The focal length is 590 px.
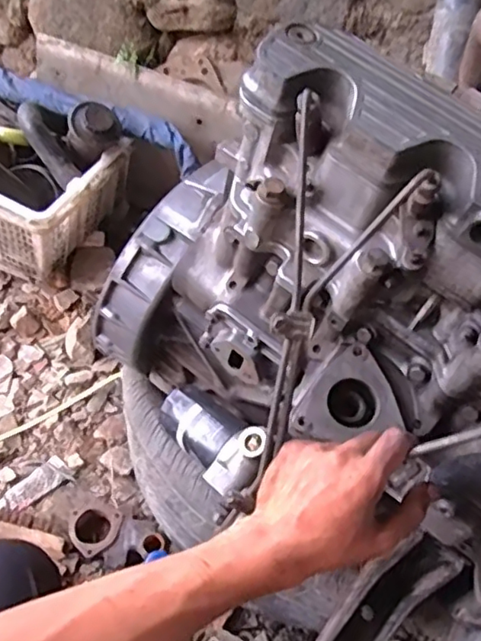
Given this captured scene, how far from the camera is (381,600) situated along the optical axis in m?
0.713

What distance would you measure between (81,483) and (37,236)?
1.388 feet

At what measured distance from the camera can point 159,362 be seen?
32.57 inches

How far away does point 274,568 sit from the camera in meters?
0.402

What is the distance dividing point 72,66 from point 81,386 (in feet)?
2.158

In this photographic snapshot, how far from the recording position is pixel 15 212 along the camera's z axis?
996 millimetres

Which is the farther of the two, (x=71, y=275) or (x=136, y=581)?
(x=71, y=275)

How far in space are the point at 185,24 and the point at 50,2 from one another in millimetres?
288

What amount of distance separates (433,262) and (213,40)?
831 millimetres

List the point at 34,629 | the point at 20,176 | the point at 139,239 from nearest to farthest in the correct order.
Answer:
the point at 34,629 → the point at 139,239 → the point at 20,176

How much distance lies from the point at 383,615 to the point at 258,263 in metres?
0.447

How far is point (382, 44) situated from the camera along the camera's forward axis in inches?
40.97

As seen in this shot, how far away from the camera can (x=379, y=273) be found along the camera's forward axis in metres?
0.488

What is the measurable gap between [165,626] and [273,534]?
9.6 cm

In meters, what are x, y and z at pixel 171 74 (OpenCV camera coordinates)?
(-0.140, -0.494, 1.159)

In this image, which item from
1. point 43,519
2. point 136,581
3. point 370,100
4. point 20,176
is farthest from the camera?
point 20,176

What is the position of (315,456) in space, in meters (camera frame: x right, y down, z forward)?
(0.054, 0.098, 0.426)

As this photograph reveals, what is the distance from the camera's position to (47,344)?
3.579 ft

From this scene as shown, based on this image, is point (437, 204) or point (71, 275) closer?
point (437, 204)

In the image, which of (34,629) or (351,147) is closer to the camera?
(34,629)

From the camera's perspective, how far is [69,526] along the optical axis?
0.845 meters

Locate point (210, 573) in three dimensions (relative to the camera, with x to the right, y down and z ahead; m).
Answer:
(-0.020, 0.164, 0.383)

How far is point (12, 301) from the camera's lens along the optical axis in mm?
1147
